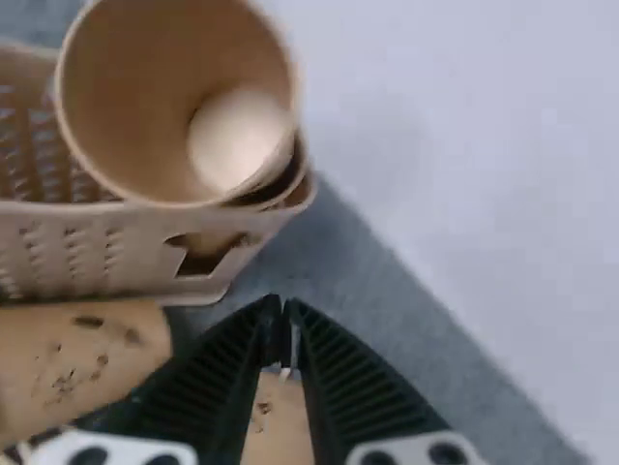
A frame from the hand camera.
Prompt: The spot at pixel <524, 329> is it farther from camera than the spot at pixel <132, 338>? Return a boolean.
Response: true

Prompt: Estimate how far from the lens the spot at pixel <82, 336> is. Measure in mm.
Response: Close to 234 millimeters.

Prompt: Let me know the depth of the spot at pixel <578, 410>. Measure in mm.
Response: I'd estimate 398 millimeters.

